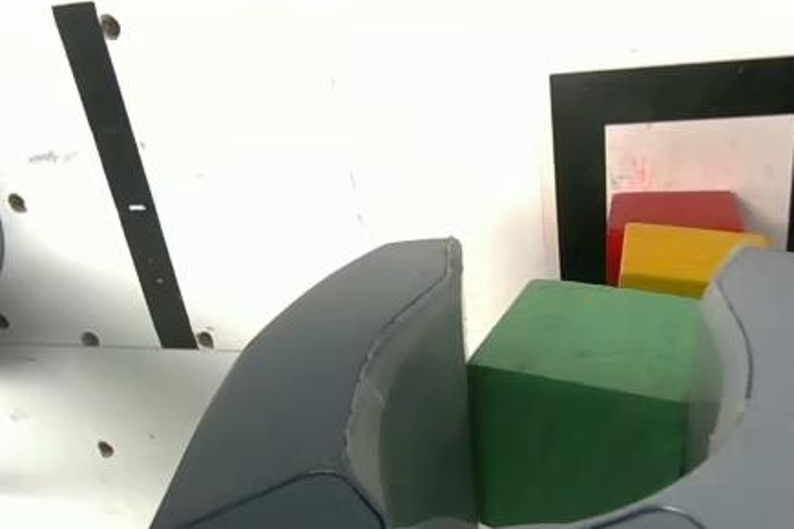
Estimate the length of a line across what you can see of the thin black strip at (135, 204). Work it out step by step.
True size ≈ 14.8 cm
Endpoints: (72, 4), (181, 347)
Size in the image = √((181 - 72)² + (347 - 4)²) = 360 px
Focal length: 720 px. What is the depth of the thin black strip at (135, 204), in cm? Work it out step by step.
Distance = focal length · true size / size in the image = 720 · 14.8 / 360 = 29.6 cm
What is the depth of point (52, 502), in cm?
40.4
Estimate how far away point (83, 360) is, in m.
0.350
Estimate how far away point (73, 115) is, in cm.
29.2
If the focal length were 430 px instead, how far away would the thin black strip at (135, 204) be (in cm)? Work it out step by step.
Distance = focal length · true size / size in the image = 430 · 14.8 / 360 = 17.7 cm
